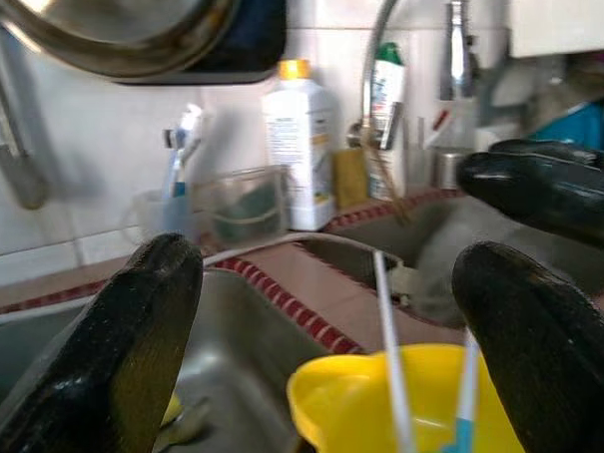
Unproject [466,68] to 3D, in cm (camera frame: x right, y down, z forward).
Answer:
(20.5, -19.7, 49.9)

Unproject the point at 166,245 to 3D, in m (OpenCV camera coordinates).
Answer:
(-0.031, 0.004, 0.091)

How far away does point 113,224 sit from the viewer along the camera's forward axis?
52.1cm

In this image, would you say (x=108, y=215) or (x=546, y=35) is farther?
(x=546, y=35)

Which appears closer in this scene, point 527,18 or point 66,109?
point 66,109

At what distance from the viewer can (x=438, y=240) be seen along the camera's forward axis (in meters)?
0.65

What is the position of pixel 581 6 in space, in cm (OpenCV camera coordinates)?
(38.6, -30.4, 55.5)

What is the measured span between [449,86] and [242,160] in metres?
0.30

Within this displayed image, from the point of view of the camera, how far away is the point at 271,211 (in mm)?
502

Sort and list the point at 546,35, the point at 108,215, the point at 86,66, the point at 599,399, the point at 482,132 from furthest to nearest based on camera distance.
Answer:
the point at 482,132
the point at 546,35
the point at 108,215
the point at 86,66
the point at 599,399

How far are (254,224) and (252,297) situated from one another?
0.303 feet

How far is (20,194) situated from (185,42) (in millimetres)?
237

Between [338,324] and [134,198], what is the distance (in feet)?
1.04

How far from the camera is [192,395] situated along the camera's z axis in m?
0.49

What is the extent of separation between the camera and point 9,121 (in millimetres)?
413

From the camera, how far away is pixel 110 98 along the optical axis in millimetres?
483

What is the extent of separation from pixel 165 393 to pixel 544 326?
7.0 centimetres

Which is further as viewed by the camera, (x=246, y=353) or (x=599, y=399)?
(x=246, y=353)

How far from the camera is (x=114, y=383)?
0.187ft

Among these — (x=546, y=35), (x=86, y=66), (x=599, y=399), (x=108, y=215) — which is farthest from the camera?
(x=546, y=35)

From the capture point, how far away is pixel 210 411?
1.530 ft

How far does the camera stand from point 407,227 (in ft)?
2.24

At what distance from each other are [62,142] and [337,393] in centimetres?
44.1
